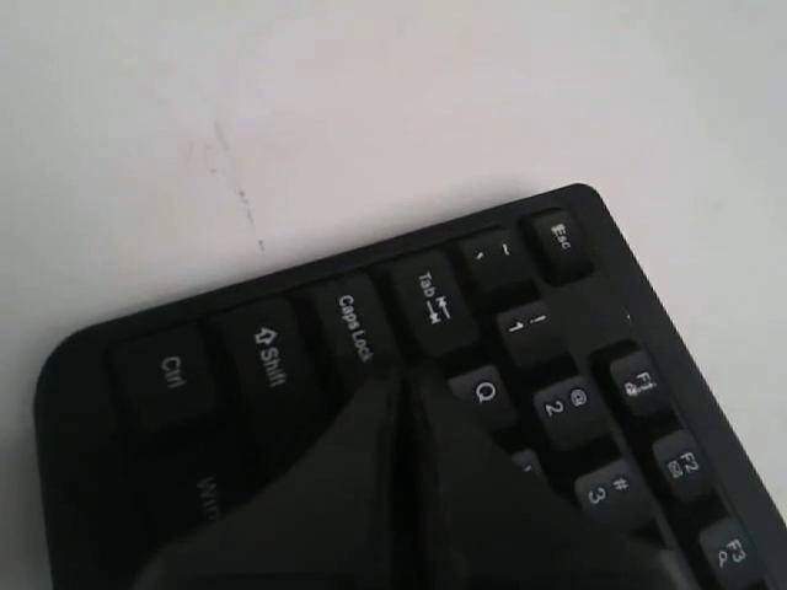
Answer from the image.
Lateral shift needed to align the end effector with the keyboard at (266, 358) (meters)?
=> left 0.027 m
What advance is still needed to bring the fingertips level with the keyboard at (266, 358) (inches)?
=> approximately 0.4 in
